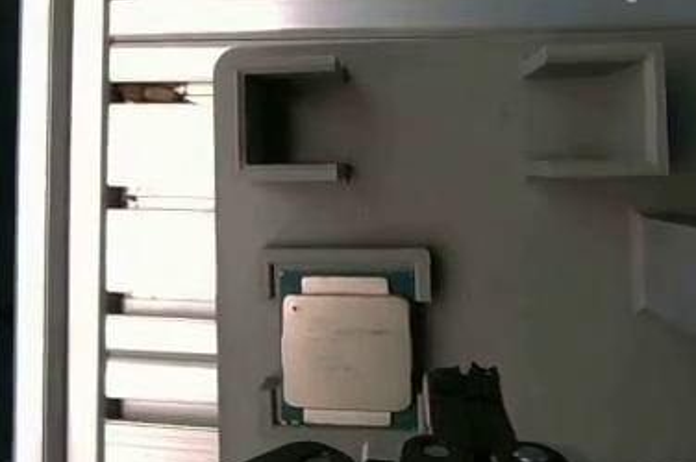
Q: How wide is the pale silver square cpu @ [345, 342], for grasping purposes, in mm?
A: ~41 mm
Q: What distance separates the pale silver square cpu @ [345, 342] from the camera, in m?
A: ~0.23 m
